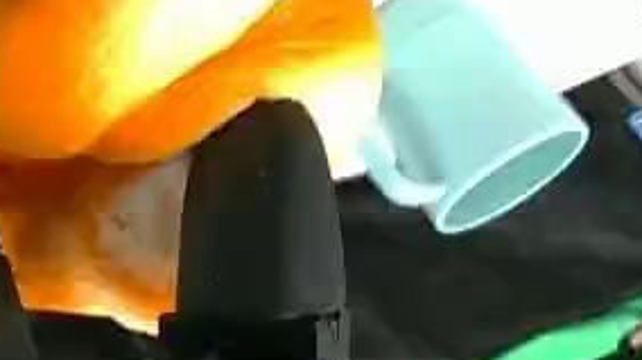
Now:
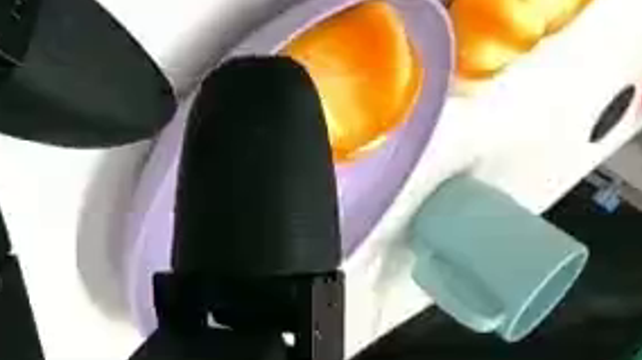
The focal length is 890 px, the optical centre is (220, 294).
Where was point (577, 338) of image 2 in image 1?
[557, 269]
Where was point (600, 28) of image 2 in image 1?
out of view
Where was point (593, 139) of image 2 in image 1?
out of view
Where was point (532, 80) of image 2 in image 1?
out of view
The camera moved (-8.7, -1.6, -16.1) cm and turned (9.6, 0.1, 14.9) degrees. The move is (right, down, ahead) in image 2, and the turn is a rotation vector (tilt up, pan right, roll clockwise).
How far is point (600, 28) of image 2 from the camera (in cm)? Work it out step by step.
Same point in image 1: out of view, so can't triangulate
Depth ≈ 60.8 cm
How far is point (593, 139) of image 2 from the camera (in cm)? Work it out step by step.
Same point in image 1: out of view, so can't triangulate
Depth ≈ 76.6 cm
